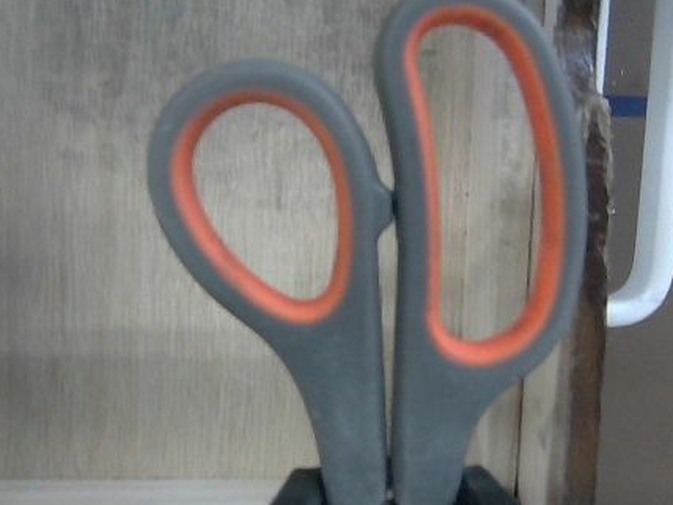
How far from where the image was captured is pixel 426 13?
137 mm

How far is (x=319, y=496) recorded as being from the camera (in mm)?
152

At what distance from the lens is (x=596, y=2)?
0.194 m

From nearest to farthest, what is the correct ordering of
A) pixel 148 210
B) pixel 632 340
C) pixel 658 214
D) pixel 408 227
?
pixel 408 227 → pixel 658 214 → pixel 148 210 → pixel 632 340

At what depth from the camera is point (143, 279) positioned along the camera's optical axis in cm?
24.6

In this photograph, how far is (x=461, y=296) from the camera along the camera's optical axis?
254 mm

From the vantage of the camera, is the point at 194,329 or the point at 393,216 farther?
the point at 194,329

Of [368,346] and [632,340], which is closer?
[368,346]

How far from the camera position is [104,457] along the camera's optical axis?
25.1 cm

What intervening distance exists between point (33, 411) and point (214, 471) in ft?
0.213

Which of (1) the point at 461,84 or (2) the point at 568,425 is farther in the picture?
(1) the point at 461,84

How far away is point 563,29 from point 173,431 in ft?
0.585

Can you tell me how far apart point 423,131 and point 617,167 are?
0.255 metres

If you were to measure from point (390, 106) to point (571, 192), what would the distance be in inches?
1.56

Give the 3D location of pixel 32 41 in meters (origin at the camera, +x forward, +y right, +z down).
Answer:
(0.234, -0.098, -0.068)

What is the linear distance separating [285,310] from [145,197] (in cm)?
11.7

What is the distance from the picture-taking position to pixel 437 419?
0.142m

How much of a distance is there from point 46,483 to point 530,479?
0.521 ft

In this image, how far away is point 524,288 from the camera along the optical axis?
0.699 feet

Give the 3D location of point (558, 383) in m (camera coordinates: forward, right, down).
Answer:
(0.198, 0.060, 0.035)

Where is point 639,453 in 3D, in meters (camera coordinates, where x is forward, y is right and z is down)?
(0.376, 0.155, 0.103)

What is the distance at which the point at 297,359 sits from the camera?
144mm

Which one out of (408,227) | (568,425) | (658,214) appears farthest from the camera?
(658,214)
